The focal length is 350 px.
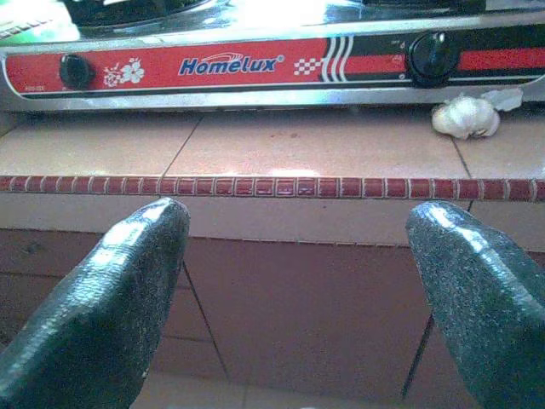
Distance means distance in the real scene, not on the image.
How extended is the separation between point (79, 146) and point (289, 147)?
25.3 cm

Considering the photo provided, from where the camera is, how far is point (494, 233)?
0.07 meters

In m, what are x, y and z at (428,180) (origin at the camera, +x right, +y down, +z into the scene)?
(0.132, -0.016, 0.284)

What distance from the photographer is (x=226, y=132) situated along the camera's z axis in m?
0.39

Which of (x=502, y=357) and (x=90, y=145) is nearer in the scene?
(x=502, y=357)

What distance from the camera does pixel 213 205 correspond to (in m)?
0.33

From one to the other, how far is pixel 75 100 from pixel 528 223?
49.3 cm

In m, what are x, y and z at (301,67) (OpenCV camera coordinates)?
(0.032, -0.135, 0.352)

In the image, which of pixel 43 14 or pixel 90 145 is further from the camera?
pixel 43 14

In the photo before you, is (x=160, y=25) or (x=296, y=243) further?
(x=160, y=25)

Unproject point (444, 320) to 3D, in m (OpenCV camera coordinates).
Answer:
(0.042, 0.029, 0.082)

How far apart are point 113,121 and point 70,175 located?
0.399 feet

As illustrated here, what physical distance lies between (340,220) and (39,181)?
12.34 inches

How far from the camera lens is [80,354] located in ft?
0.18

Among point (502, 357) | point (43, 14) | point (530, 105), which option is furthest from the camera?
point (43, 14)

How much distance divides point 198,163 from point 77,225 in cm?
16.5

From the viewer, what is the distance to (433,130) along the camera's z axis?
0.34 m

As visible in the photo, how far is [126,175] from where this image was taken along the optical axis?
34.8 centimetres

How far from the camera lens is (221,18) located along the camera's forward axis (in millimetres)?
416

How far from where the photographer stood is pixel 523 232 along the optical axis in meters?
0.29

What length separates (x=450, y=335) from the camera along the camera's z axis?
0.08 m

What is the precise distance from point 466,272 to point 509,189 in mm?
248

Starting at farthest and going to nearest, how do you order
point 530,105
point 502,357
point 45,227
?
point 45,227 > point 530,105 > point 502,357
